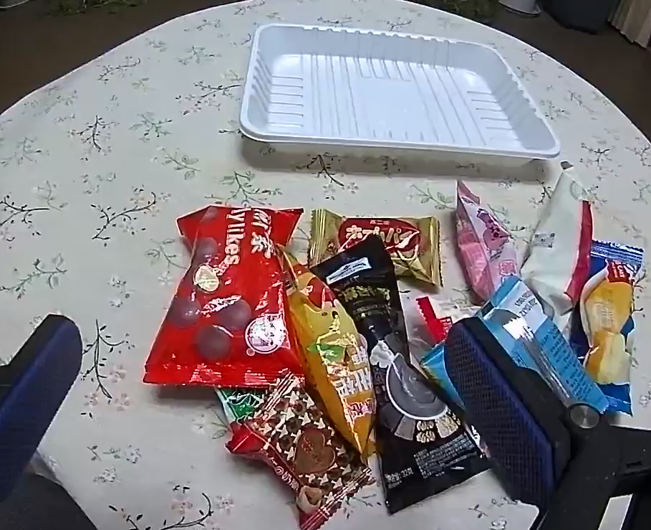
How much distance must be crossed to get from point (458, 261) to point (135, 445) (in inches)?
10.66

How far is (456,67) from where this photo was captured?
526 millimetres

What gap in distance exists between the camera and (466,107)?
0.48m

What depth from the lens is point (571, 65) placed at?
1.58 meters

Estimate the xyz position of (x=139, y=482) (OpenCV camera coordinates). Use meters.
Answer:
(-0.106, 0.137, 0.230)

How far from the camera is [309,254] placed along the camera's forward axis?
13.03 inches

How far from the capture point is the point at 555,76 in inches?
22.15

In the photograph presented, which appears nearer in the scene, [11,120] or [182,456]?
[182,456]

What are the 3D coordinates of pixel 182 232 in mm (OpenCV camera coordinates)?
(-106, -23, 318)

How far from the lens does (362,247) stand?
30.9 cm

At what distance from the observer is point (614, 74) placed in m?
1.62

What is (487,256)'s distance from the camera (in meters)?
0.32

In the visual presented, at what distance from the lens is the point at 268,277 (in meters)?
0.27

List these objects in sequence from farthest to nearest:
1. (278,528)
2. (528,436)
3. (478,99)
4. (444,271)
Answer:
(478,99) → (444,271) → (278,528) → (528,436)

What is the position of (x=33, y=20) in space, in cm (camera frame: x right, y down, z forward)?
(-131.0, -107.8, 145.4)

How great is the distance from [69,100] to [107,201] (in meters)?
0.18

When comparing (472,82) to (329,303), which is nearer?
(329,303)

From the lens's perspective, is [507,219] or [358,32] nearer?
[507,219]

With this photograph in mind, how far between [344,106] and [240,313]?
0.941 feet

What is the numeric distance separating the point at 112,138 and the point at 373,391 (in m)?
0.34

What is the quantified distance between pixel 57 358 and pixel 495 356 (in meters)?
0.10

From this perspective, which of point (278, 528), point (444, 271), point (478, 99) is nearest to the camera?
point (278, 528)

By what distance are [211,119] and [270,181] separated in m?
0.10
